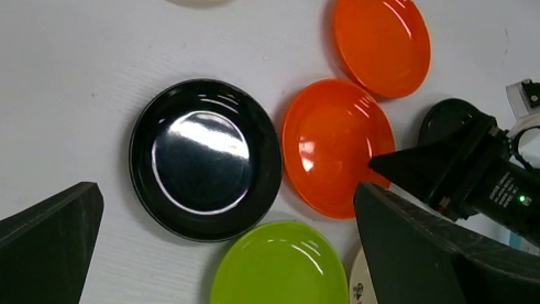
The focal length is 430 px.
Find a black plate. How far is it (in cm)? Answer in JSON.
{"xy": [204, 145], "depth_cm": 40.7}
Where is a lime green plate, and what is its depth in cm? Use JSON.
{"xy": [279, 296], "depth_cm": 41.6}
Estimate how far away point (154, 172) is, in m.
0.382
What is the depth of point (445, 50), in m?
0.577
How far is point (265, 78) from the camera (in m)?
0.449
